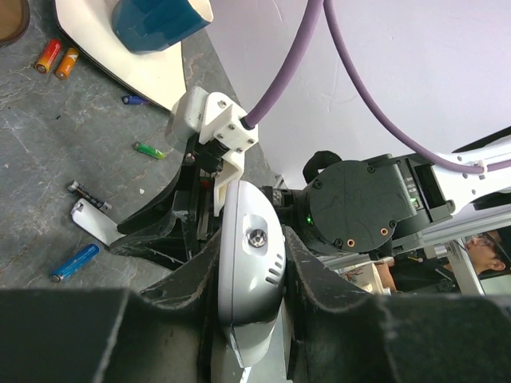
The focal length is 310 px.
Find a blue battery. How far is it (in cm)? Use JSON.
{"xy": [74, 262], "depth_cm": 24.9}
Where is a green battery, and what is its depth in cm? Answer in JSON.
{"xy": [149, 150], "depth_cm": 37.9}
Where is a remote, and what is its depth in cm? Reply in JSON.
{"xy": [249, 272], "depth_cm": 8.3}
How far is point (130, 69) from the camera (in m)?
0.401
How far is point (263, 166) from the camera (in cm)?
76.0
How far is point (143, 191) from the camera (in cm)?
36.0
